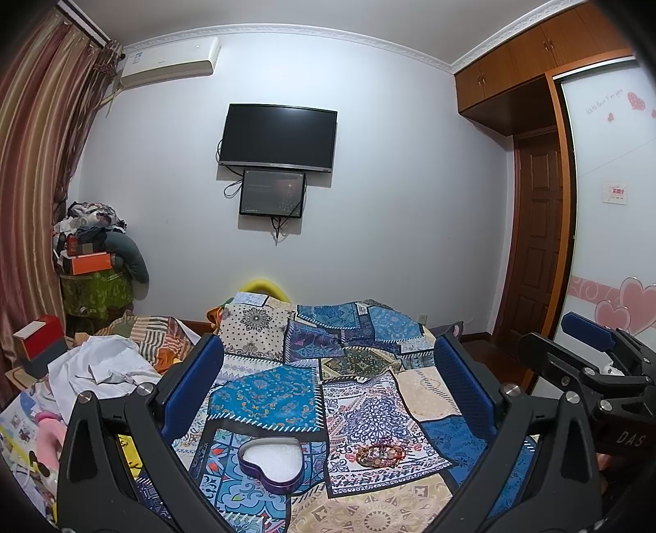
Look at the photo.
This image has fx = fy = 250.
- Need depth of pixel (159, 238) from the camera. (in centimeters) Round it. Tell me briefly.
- The distance between the lens and pixel (159, 238) is 145 cm.
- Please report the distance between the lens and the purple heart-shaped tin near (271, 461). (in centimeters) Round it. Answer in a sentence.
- The z-distance from the camera to the purple heart-shaped tin near (271, 461) is 28 cm.
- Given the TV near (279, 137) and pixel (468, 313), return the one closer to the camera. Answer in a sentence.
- Weighing the TV near (279, 137) against pixel (468, 313) for camera distance, the nearer is the TV near (279, 137).
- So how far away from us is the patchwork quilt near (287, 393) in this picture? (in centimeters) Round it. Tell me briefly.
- The patchwork quilt near (287, 393) sits 47 cm from the camera.
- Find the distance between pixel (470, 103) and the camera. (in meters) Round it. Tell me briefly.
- In camera coordinates, pixel (470, 103) has a depth of 1.49 m.
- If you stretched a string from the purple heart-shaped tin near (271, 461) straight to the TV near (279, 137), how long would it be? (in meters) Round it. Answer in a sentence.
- Taking depth into account, the purple heart-shaped tin near (271, 461) and the TV near (279, 137) are 1.59 m apart.
